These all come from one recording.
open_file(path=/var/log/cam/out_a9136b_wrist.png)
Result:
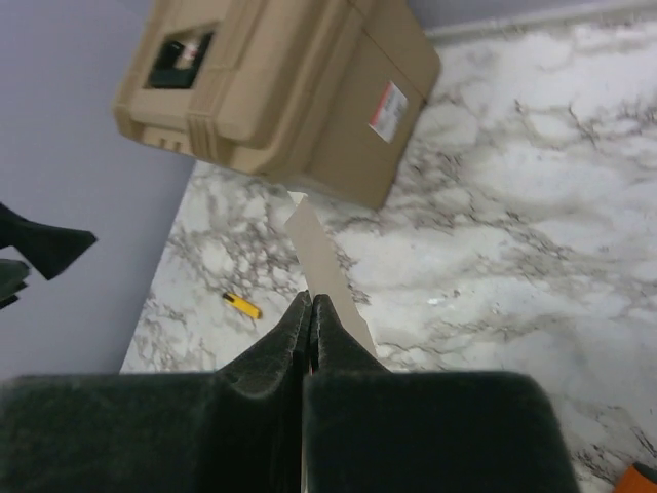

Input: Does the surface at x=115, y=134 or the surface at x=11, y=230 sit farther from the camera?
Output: the surface at x=115, y=134
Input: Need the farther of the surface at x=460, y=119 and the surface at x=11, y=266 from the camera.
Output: the surface at x=460, y=119
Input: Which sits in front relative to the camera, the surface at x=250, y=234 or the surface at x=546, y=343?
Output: the surface at x=546, y=343
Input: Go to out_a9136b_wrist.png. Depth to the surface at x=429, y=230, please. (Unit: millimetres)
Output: around 438 millimetres
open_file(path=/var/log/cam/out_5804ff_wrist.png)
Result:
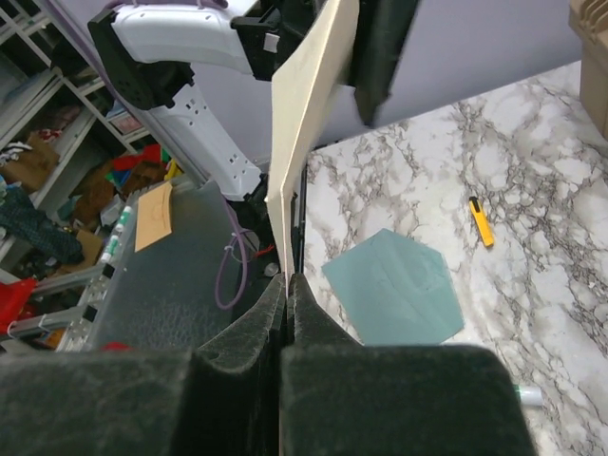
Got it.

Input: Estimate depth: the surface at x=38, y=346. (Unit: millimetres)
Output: around 964 millimetres
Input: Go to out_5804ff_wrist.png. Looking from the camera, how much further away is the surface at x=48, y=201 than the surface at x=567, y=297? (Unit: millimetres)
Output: around 2031 millimetres
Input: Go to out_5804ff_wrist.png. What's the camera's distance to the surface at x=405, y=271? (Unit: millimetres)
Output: around 582 millimetres
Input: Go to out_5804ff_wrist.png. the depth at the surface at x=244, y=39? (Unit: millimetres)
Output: around 338 millimetres
